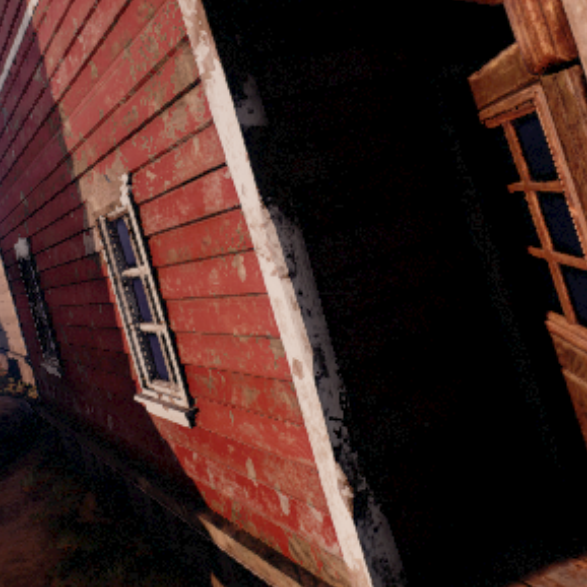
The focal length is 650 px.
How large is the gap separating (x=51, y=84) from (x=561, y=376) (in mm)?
4237

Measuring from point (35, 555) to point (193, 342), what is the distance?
15.3 ft

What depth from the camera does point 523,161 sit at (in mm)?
2809

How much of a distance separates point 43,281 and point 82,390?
1.35 m

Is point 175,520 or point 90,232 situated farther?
point 175,520

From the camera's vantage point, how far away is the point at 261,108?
9.41 ft

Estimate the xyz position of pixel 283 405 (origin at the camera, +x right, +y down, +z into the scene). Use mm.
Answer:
(-71, 511, 3316)

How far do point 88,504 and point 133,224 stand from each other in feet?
13.8

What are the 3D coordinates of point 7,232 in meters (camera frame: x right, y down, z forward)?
(-4.00, -0.86, 8.65)

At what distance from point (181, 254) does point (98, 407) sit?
350 cm

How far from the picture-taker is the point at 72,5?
4.12 m

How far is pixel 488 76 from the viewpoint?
273 cm

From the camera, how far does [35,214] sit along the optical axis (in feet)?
22.6

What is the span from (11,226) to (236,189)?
6380 mm

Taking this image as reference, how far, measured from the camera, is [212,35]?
9.02 feet

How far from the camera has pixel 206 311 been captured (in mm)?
3765

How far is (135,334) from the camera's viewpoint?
5.04 meters

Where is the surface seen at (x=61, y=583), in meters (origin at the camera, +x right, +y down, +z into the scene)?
(-2.19, 2.63, 6.40)

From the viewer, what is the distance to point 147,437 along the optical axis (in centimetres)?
555
